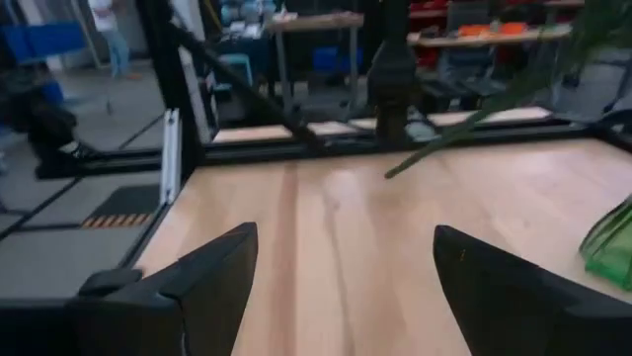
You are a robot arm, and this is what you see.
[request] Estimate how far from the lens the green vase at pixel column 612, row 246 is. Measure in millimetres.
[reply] 298 mm
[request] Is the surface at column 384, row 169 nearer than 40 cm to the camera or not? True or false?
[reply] false
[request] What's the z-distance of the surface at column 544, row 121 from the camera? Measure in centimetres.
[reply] 60.8 cm
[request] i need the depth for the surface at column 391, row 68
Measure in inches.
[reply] 19.3 in
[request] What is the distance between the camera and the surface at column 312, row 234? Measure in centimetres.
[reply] 38.4 cm
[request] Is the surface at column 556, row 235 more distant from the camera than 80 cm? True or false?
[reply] false
